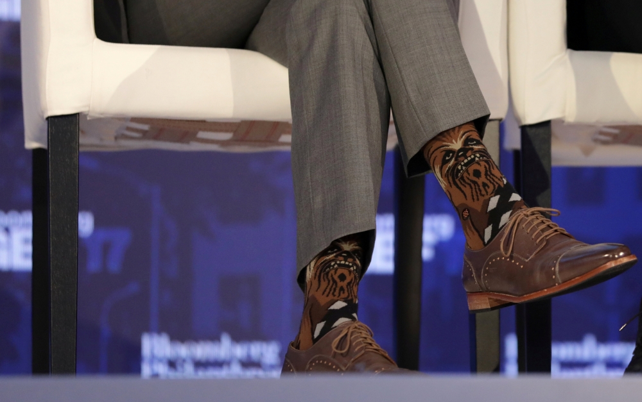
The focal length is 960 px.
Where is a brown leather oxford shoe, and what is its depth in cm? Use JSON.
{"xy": [536, 263], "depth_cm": 148.6}
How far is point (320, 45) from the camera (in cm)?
165.4
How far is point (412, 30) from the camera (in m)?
1.631
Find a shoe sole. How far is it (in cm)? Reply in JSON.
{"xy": [548, 293], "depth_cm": 146.8}
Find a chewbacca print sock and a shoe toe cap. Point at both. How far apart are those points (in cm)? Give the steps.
Chewbacca print sock: pixel (472, 183), depth ≈ 157.1 cm
Shoe toe cap: pixel (589, 258), depth ≈ 142.4 cm
Difference in the image plane ≈ 18.8 cm
Depth difference = 157.1 − 142.4 = 14.7 cm
Distance = √(difference in the image plane² + depth difference²) = √(18.8² + 14.7²) = 23.9 cm
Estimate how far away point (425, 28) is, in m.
1.626
